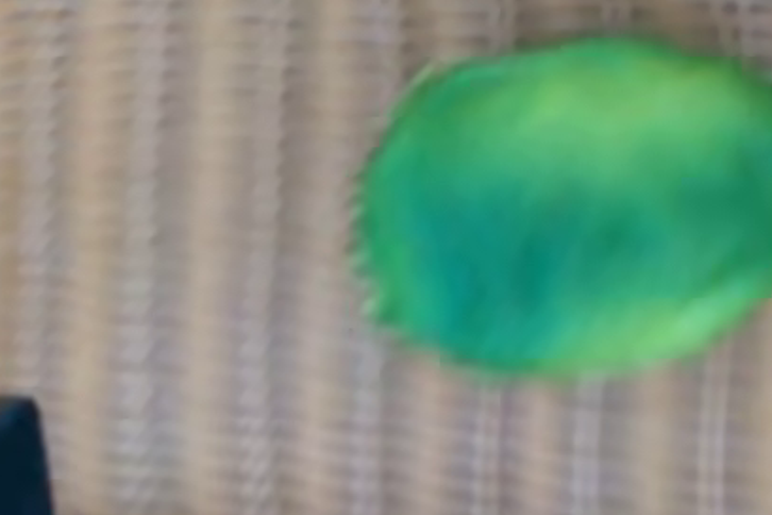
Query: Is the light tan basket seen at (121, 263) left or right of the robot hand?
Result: left
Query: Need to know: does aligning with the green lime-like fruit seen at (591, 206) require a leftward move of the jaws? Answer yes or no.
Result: no
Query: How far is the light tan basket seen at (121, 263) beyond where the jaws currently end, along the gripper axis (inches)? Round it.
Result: 5 inches
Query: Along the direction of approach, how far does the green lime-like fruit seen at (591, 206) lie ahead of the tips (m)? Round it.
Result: 0.08 metres
